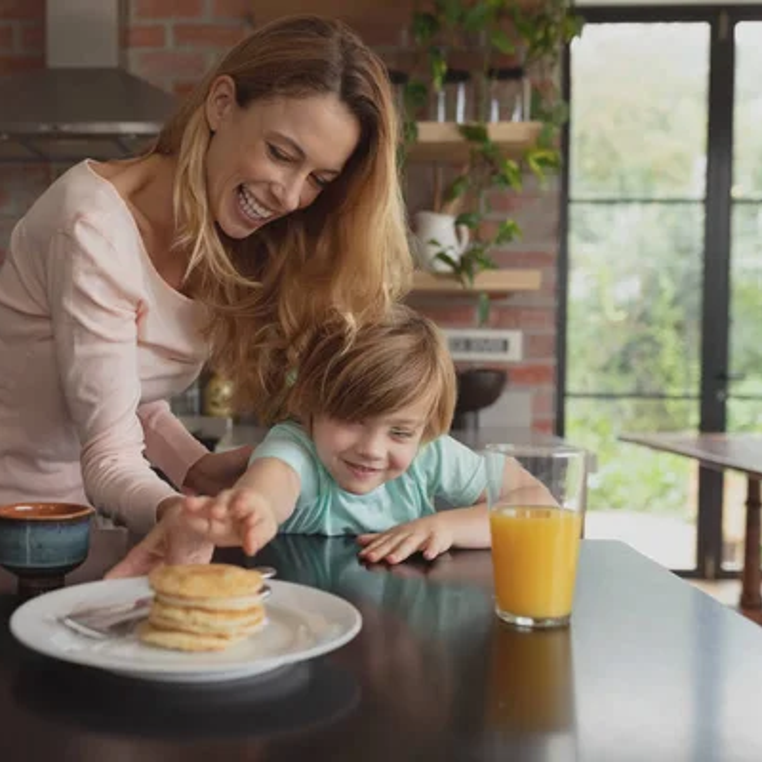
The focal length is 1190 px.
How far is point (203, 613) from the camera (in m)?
0.820
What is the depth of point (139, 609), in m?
0.878
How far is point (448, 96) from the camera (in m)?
3.389
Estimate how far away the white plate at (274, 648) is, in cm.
84.5
